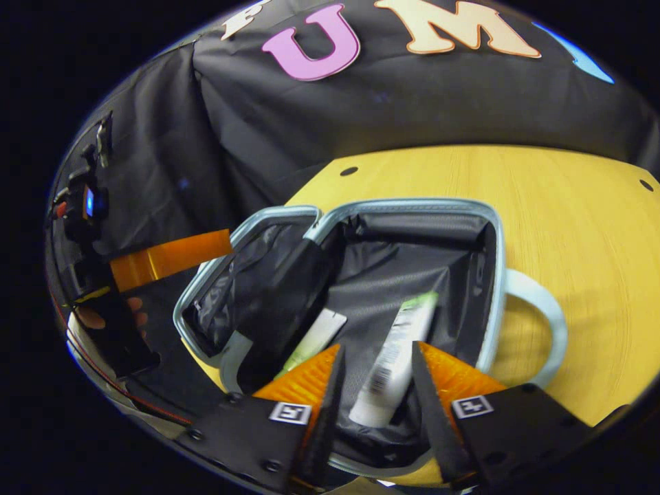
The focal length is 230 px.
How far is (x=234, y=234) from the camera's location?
1.449 feet

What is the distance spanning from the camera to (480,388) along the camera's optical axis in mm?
61

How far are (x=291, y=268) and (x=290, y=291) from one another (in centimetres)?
3.4

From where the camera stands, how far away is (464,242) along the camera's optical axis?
0.230 metres

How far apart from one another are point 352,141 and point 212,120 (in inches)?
21.54

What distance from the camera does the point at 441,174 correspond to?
1.343 ft

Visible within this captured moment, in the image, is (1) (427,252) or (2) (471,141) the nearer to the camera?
(1) (427,252)

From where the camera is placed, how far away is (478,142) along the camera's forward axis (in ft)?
1.383

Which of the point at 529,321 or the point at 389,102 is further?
the point at 389,102

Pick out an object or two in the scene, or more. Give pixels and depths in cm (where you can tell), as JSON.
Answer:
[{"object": "white handle", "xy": [559, 331]}, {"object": "open suitcase", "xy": [414, 205], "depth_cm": 26.0}, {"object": "smaller tube", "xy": [314, 338], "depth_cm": 25.6}, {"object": "wooden table", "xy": [586, 227]}]

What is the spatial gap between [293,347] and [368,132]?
60.0 cm

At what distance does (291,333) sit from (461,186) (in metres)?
0.407

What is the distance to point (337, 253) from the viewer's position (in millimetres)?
346

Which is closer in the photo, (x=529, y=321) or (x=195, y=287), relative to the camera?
(x=529, y=321)

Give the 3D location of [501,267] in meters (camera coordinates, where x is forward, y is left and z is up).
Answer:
(0.143, -0.143, -0.019)

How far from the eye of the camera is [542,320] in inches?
5.59

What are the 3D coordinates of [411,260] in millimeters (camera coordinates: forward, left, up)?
(278, -108, -20)

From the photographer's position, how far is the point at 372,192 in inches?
18.73
